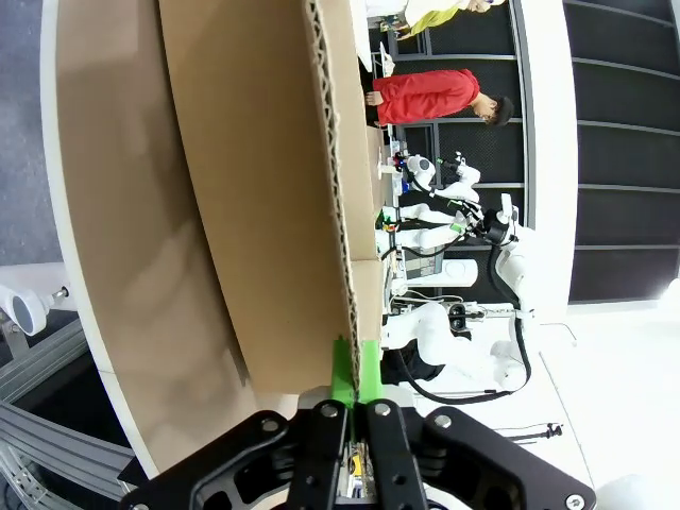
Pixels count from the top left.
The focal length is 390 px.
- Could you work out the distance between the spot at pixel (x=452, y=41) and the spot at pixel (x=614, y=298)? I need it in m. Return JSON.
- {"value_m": 4.18}
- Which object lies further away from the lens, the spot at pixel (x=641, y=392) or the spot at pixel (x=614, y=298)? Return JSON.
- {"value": "spot at pixel (x=614, y=298)"}
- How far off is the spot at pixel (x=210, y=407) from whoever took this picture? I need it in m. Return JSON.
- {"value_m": 0.26}
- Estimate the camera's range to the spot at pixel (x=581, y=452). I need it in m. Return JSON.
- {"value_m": 2.58}
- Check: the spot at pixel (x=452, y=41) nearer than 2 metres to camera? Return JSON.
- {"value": false}
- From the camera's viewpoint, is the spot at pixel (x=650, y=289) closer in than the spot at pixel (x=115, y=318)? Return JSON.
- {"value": false}
